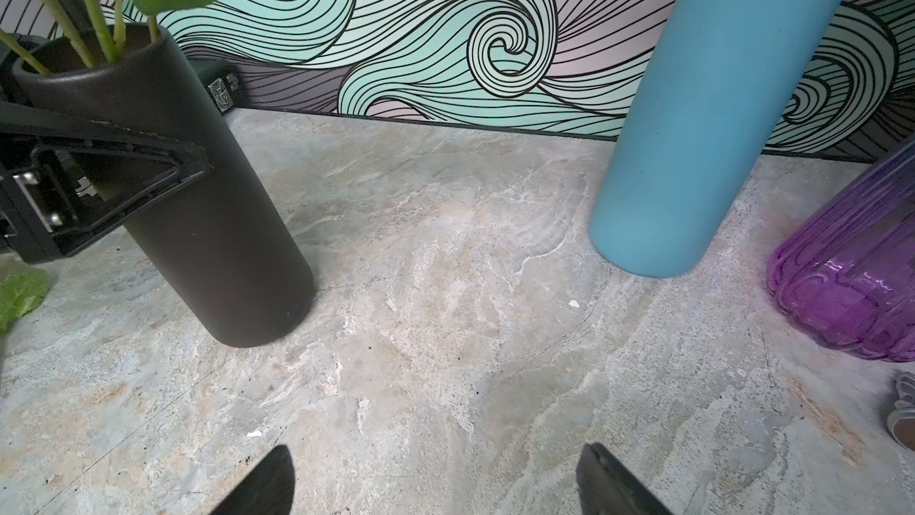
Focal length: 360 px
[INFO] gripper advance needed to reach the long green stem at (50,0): 4.6 in
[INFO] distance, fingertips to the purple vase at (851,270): 13.1 in
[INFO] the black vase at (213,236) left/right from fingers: Left by 5.7 in
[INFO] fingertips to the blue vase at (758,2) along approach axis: 6.5 in
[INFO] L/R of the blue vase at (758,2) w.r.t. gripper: Right
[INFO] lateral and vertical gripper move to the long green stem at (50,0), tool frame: Left by 6.4 in / up by 4.4 in
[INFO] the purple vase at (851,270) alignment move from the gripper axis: Right by 11.4 in / down by 1.1 in
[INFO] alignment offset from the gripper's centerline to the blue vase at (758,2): Right by 6.8 in / up by 4.6 in
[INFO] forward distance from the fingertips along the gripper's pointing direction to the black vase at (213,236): 6.1 in
